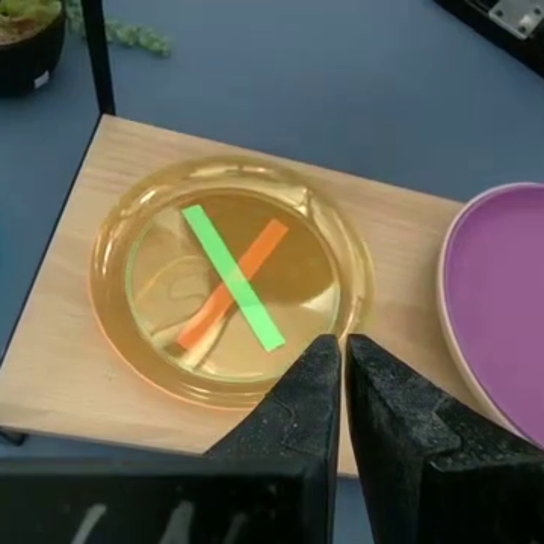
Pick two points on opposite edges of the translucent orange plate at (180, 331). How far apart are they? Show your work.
Physical span ≈ 15.6 cm
Edge pixels: (118, 353), (324, 196)
Span in pixels = √((324 − 118)² + (353 − 196)²) = 259 px
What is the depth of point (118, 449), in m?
0.267
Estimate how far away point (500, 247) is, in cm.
32.4
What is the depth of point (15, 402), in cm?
22.9
